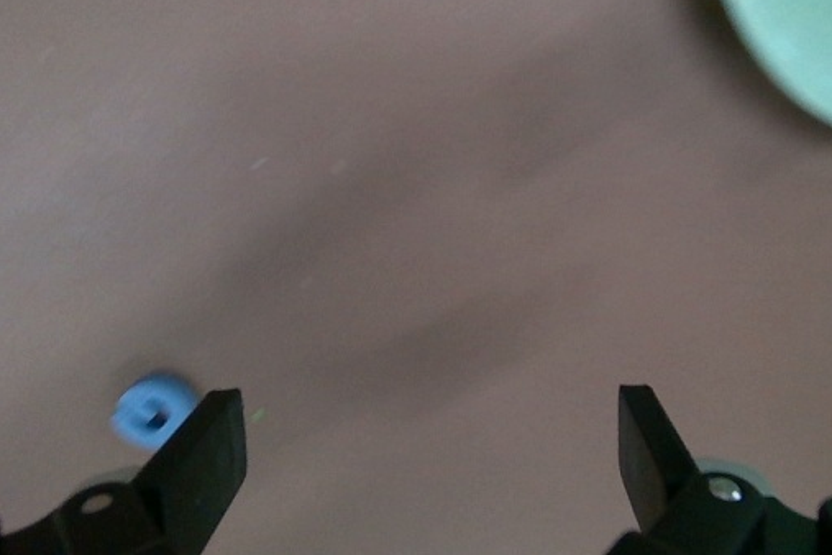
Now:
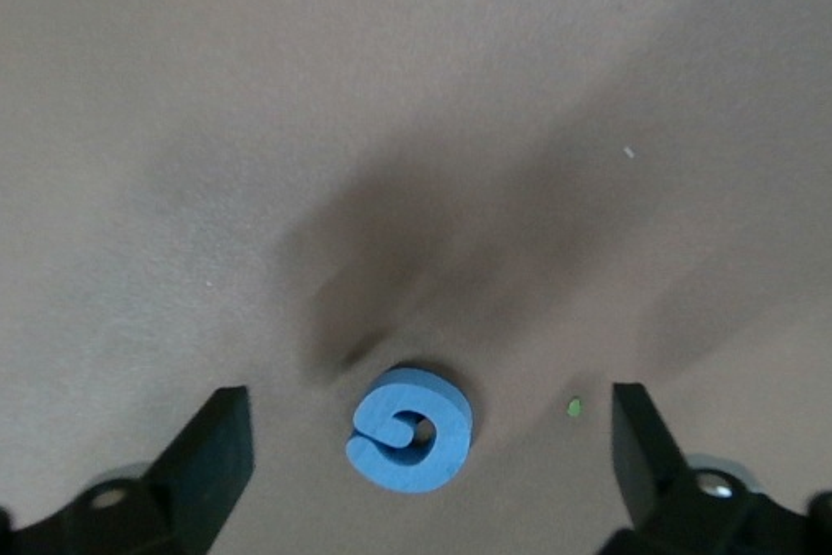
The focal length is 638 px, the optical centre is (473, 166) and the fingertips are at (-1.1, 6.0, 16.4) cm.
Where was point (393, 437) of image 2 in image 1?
[142, 415]
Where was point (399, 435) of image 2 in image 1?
[147, 414]
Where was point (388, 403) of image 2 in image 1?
[142, 395]
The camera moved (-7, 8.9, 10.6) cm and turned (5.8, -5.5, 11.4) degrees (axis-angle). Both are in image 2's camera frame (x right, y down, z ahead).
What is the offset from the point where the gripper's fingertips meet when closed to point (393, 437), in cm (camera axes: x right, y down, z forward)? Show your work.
In image 1: (142, 415)
Lens distortion: small
Without the rotation = (142, 415) rotated by (-5.8, 5.5, -11.4) degrees = (263, 537)
Shift in x = 263 - 393 = -130 px
Pixels from centre = 263 - 473 = -210 px
Depth = (focal length * move right - pixels from centre * move ahead) / shift = (638 * (-7) - (-210) * 10.6) / (-130) = (-4466 - (-2226)) / (-130) = -2240 / (-130) = 17.2 cm
Right of the camera = (x - centre x) * depth / focal length = (393 - 473) * 17.2 / 638 = -2.2 cm
Down from the camera = (y - centre y) * depth / focal length = (437 - 166) * 17.2 / 638 = 7.3 cm
Offset = (right, down, depth) - fingertips = (-2.2, 7.3, 17.2) - (-1.1, 6.0, 16.4) = (-1.1, 1.3, 0.8) cm
Between the fingers? maybe
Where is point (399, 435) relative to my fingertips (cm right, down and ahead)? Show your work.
In image 1: (147, 414)
Lens distortion: small
Without the rotation = (147, 414) rotated by (-5.8, 5.5, -11.4) degrees = (268, 535)
Shift in x = 268 - 399 = -131 px
Pixels from centre = 268 - 473 = -205 px
Depth = (focal length * move right - pixels from centre * move ahead) / shift = (638 * (-7) - (-205) * 10.6) / (-131) = (-4466 - (-2173)) / (-131) = -2293 / (-131) = 17.5 cm
Right of the camera = (x - centre x) * depth / focal length = (399 - 473) * 17.5 / 638 = -2.0 cm
Down from the camera = (y - centre y) * depth / focal length = (435 - 166) * 17.5 / 638 = 7.4 cm
Offset = (right, down, depth) - fingertips = (-2.0, 7.4, 17.5) - (-1.1, 6.0, 16.4) = (-0.9, 1.4, 1.1) cm
Between the fingers? maybe
